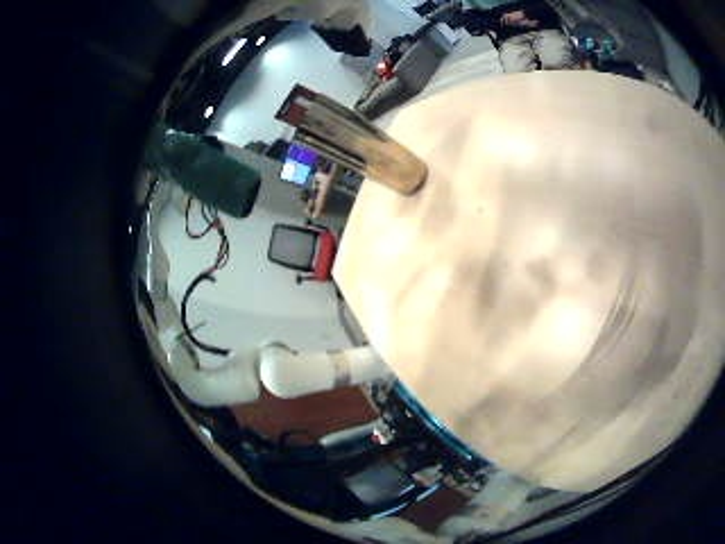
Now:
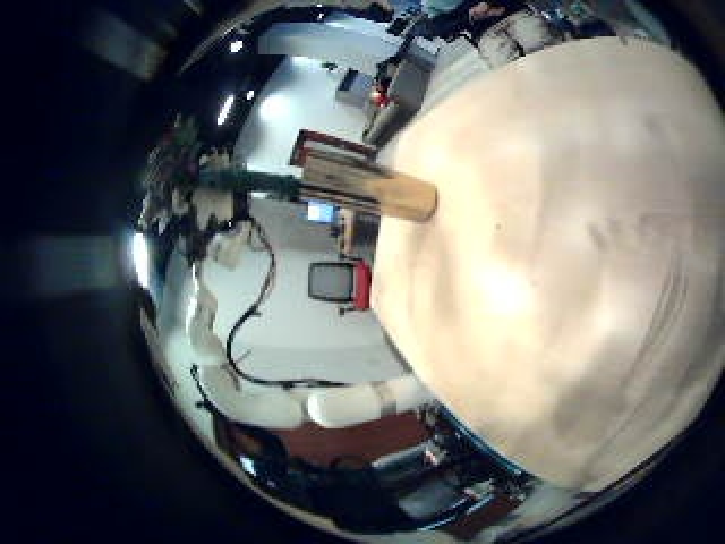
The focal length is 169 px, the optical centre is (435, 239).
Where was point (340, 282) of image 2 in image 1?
[302, 248]
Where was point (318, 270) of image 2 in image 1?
[281, 233]
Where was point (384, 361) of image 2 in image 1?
[334, 334]
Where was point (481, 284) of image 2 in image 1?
[455, 261]
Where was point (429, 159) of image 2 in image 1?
[425, 138]
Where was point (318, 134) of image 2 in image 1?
[312, 93]
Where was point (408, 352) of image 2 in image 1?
[367, 326]
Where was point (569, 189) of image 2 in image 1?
[552, 190]
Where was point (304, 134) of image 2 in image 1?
[298, 90]
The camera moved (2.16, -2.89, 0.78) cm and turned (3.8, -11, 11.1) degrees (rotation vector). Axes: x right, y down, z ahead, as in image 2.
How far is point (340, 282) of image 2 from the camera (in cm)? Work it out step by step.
In image 1: (302, 248)
Lens distortion: too large to triangulate
Estimated depth ≈ 169.3 cm
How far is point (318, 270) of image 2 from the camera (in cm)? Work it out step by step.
In image 1: (281, 233)
Lens distortion: too large to triangulate
Estimated depth ≈ 161.7 cm
